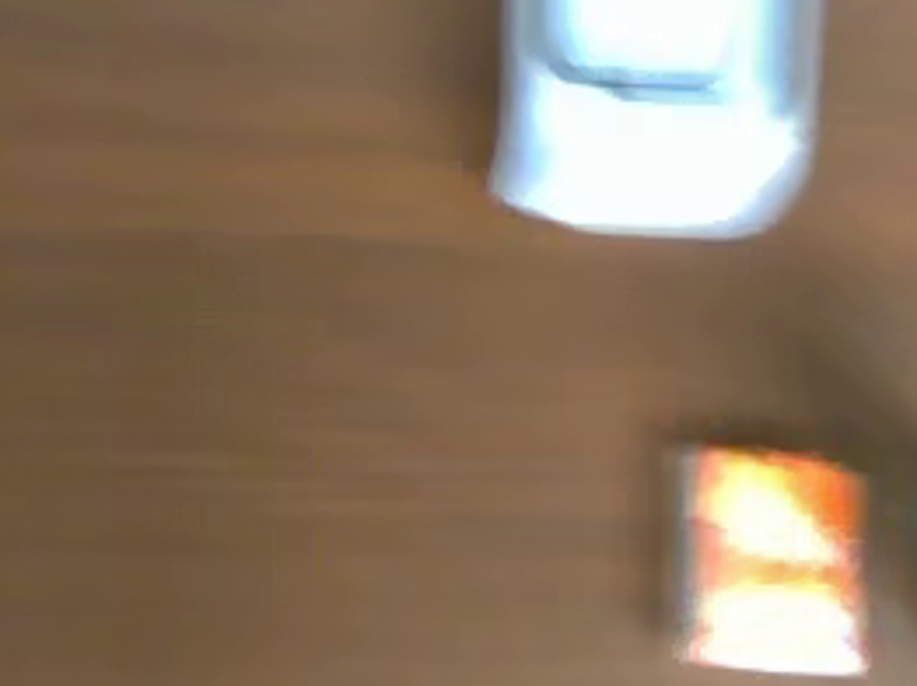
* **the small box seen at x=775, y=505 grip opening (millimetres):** 66
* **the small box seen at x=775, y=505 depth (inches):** 15.9
